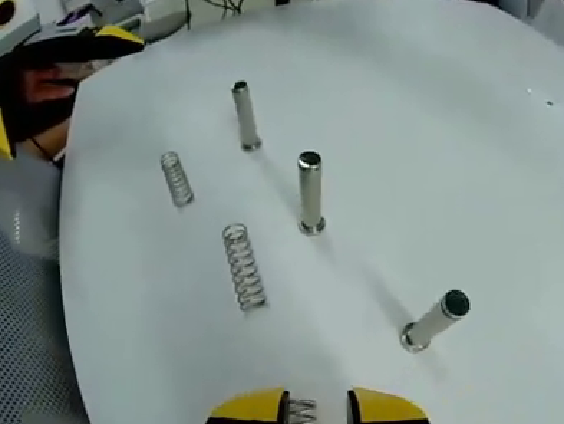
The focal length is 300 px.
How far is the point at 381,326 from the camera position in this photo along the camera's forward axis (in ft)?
0.492

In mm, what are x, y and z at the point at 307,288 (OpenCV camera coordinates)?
(15, 43, 169)

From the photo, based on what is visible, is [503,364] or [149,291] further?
[149,291]

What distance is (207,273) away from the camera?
181 millimetres

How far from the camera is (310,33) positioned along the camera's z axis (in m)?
0.405

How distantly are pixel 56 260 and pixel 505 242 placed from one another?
0.366 m

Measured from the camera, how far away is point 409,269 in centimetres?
16.8

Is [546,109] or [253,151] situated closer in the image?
[253,151]

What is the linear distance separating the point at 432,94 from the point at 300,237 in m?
0.230

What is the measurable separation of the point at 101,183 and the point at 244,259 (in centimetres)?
17.1

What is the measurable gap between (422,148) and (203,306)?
8.07 inches

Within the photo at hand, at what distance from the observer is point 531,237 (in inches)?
6.76

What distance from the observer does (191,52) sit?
1.338 ft

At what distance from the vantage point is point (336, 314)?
0.158 m

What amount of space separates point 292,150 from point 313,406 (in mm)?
182

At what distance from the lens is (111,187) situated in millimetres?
243

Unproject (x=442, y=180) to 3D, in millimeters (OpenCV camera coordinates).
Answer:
(121, -28, 209)

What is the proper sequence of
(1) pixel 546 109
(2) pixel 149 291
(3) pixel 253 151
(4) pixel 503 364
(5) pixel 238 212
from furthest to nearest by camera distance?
(1) pixel 546 109
(3) pixel 253 151
(5) pixel 238 212
(2) pixel 149 291
(4) pixel 503 364

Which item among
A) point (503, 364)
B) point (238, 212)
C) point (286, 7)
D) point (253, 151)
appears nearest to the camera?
point (503, 364)

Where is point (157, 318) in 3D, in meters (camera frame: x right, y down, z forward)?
(-0.077, 0.061, 0.166)

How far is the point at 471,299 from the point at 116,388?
0.729ft

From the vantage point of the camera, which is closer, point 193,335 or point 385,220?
point 193,335

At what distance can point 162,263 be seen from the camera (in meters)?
0.189
